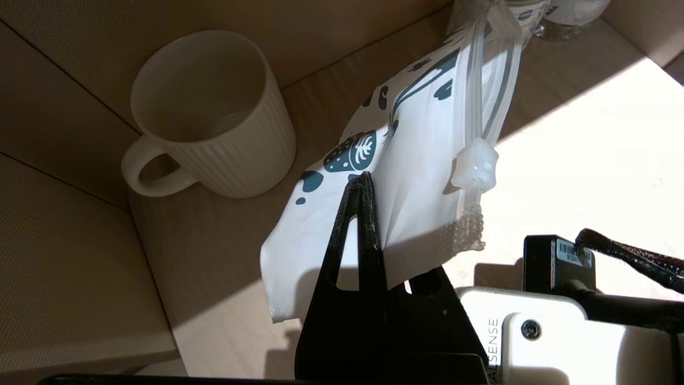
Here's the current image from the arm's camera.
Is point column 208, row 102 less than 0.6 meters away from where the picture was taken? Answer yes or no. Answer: Yes.
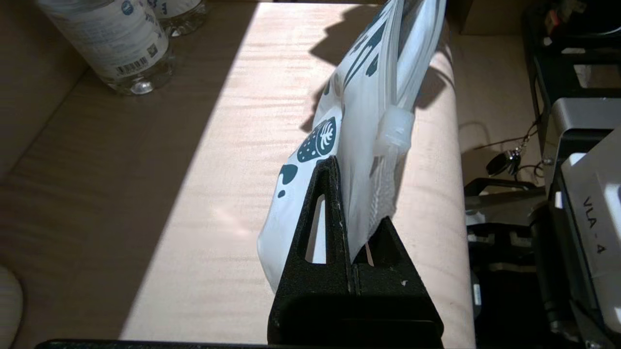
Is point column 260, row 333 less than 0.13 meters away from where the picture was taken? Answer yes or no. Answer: No.
